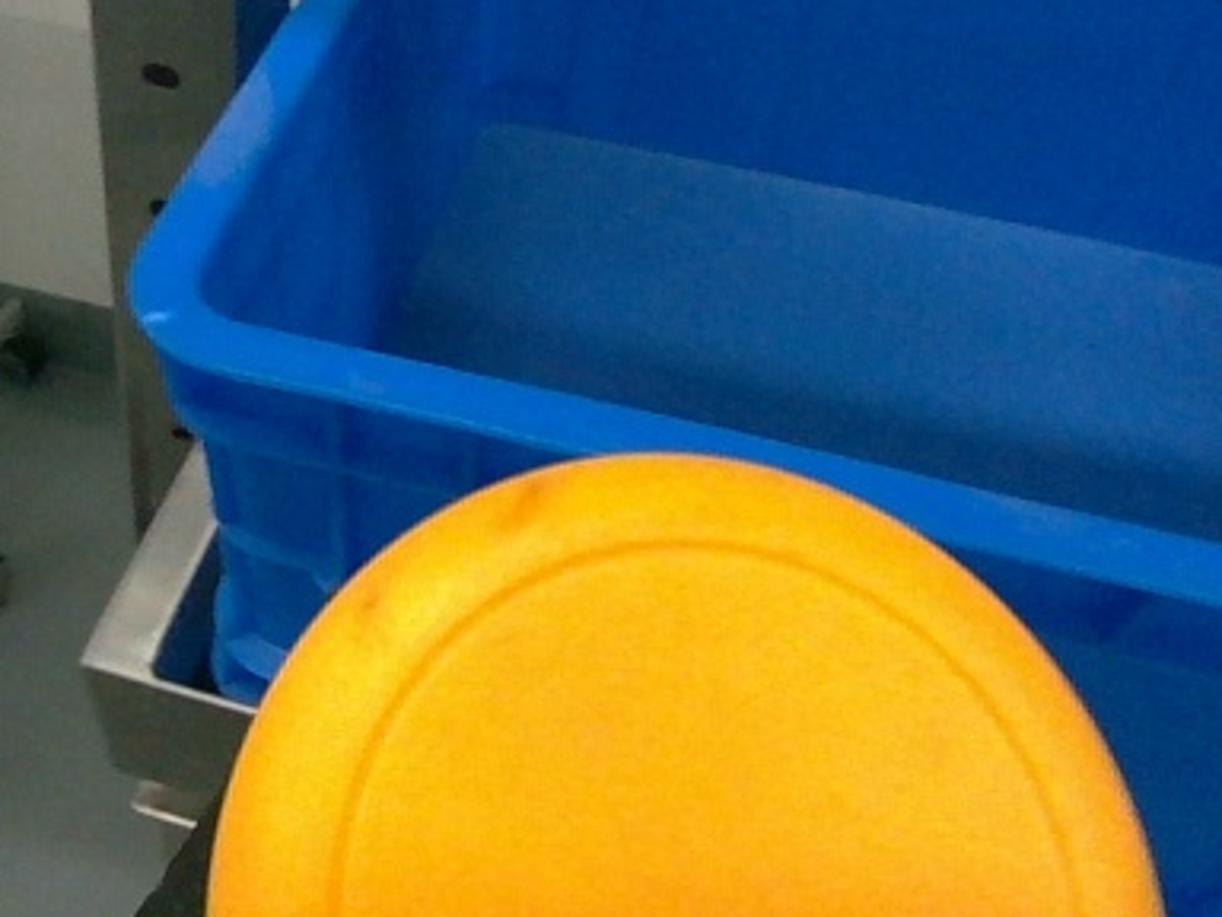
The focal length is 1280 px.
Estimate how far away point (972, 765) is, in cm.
6.8
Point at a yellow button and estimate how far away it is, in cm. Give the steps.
Position in the image: (682, 813)
Edges: (230, 783), (1124, 783)
Span in pixels = 1124 - 230 = 894 px
Real span ≈ 5.0 cm
Depth = focal length · real span / span in pixels = 1280 · 5.0 / 894 = 7.2 cm
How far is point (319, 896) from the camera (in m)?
0.067
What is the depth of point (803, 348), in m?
0.493
